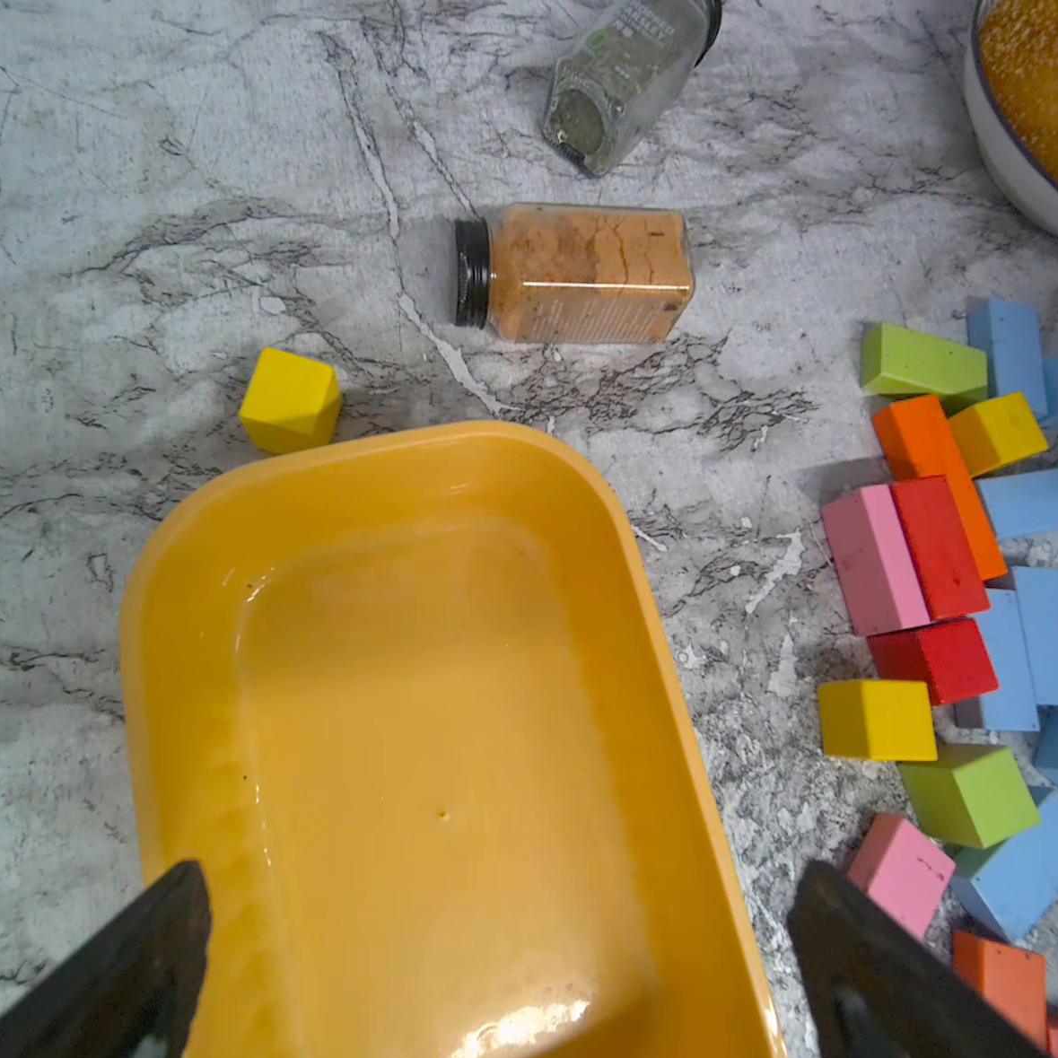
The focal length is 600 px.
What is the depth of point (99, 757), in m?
0.225
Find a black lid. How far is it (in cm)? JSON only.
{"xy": [468, 230], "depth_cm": 25.2}
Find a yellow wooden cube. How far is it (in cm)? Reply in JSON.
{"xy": [995, 432], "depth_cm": 28.0}
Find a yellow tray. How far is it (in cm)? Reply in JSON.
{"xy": [415, 749], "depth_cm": 23.9}
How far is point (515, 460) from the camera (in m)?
0.220
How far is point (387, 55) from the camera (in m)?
0.317
